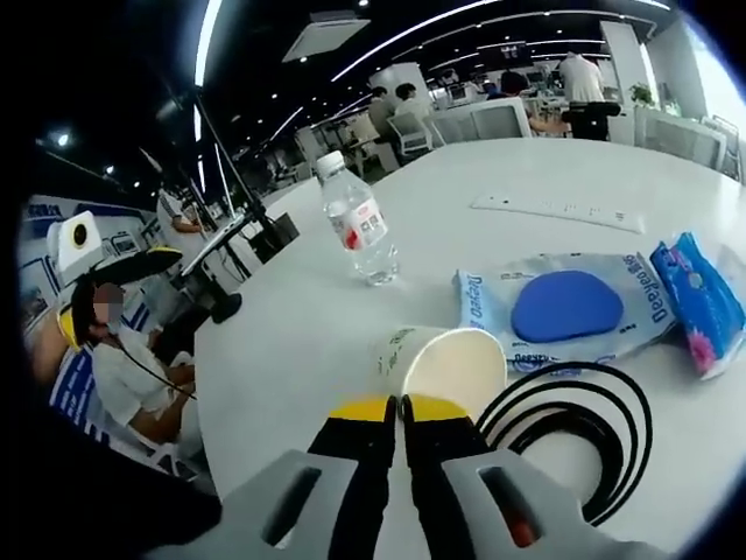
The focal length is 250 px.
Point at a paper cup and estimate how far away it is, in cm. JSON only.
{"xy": [457, 366], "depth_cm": 13.4}
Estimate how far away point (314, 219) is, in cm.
205.9
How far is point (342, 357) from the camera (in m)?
0.266
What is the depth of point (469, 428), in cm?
7.6
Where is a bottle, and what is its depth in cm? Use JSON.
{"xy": [351, 207], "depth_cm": 26.4}
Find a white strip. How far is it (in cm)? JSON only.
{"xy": [298, 110], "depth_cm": 436.7}
